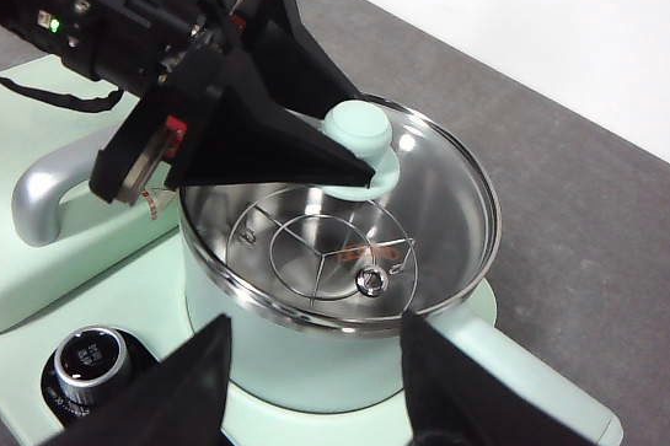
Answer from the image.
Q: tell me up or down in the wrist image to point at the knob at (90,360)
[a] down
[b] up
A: a
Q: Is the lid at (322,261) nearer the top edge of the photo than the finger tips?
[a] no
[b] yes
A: b
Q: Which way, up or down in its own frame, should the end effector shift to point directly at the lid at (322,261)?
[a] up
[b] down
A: b
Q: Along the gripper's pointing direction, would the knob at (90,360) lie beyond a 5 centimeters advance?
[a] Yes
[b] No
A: a
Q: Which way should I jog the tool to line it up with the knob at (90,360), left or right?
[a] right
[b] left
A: b
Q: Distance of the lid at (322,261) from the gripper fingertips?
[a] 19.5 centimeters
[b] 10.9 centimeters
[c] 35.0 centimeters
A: a
